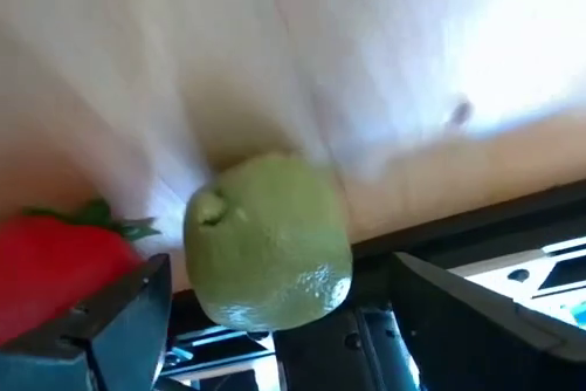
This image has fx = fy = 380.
Which side of the lime at (269, 239), left or right as the camera sees it, would you poke so that it slides closer to the tomato at (26, 281)?
right
Seen from the camera, which direction should I sweep my arm to get from the lime at (269, 239) over to the tomato at (26, 281): left or right?
left
